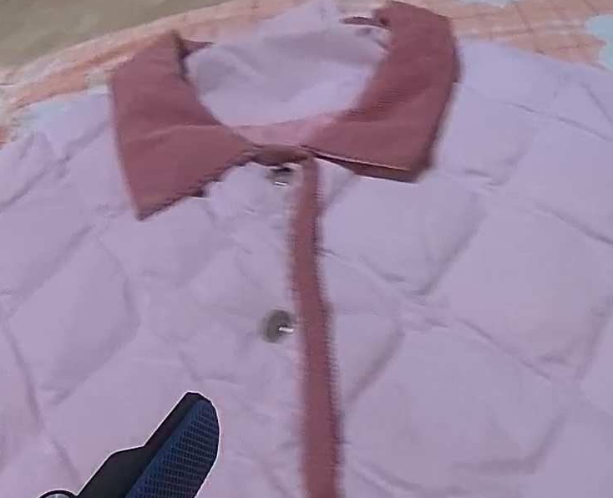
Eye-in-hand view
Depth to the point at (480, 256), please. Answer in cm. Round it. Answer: Approximately 22 cm.
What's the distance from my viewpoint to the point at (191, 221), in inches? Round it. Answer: Approximately 10 in.
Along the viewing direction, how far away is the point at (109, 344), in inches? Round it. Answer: Approximately 9 in.
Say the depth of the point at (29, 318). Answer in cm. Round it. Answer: Approximately 25 cm.
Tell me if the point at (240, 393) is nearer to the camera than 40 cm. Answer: Yep.
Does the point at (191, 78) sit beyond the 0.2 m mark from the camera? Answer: Yep.
